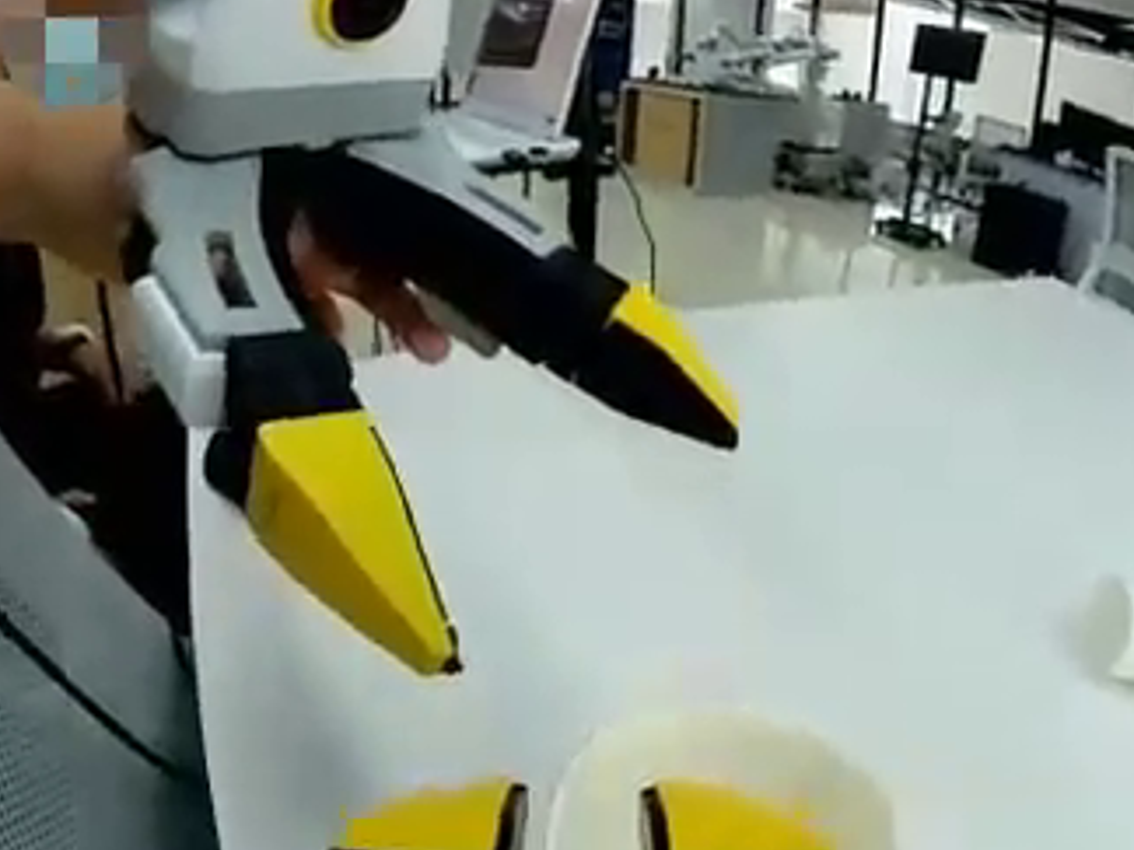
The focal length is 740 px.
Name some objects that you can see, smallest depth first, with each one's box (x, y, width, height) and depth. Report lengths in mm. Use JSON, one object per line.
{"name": "black monitor", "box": [910, 24, 77, 60], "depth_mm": 3537}
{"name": "wooden cabinet", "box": [620, 84, 80, 101], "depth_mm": 4900}

